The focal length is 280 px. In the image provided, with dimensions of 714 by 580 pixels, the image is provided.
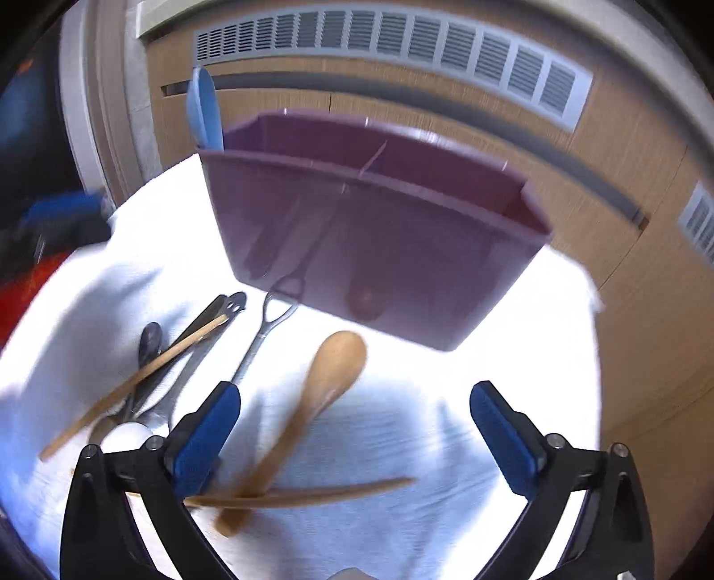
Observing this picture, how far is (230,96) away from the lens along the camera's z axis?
0.322 meters

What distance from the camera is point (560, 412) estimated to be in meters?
0.151

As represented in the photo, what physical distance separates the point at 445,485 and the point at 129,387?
0.197 m

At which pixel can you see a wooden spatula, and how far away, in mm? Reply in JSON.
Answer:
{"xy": [304, 495], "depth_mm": 113}

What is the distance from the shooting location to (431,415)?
0.148 metres

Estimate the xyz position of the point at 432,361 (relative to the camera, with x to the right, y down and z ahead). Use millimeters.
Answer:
(50, 38, 171)

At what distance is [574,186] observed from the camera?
219 millimetres

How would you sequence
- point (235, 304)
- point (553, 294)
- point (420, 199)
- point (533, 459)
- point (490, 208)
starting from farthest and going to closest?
point (553, 294)
point (235, 304)
point (490, 208)
point (420, 199)
point (533, 459)

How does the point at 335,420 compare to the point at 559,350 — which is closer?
the point at 335,420

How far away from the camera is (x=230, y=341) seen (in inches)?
6.39

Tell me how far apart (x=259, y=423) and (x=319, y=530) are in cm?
6.8

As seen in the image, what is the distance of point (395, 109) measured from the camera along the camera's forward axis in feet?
0.870

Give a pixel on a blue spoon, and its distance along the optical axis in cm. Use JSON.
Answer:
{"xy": [205, 109], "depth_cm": 10.2}

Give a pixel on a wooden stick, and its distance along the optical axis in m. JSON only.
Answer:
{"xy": [134, 384], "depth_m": 0.126}

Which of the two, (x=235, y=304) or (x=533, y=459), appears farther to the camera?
(x=235, y=304)

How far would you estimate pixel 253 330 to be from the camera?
0.556 feet

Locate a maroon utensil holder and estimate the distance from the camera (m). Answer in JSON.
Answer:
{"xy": [379, 232], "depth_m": 0.118}

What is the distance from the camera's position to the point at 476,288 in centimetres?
12.4

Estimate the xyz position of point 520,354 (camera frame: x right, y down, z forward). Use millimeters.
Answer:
(126, 39, 180)

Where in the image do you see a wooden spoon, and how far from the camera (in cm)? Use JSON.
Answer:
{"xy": [313, 411], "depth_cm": 14.1}

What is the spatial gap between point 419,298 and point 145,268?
22.3cm

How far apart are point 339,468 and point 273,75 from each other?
45.3 centimetres
